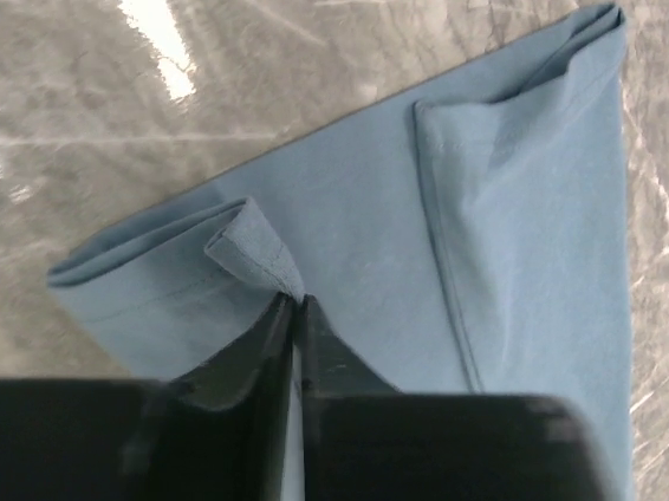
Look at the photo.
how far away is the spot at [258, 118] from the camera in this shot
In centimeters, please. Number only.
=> 17.8
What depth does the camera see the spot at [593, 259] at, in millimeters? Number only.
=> 298
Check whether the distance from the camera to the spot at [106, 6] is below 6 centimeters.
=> no
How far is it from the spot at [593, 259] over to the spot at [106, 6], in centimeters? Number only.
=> 29.5
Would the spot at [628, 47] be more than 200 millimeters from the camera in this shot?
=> yes
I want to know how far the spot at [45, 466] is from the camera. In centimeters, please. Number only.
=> 3.0
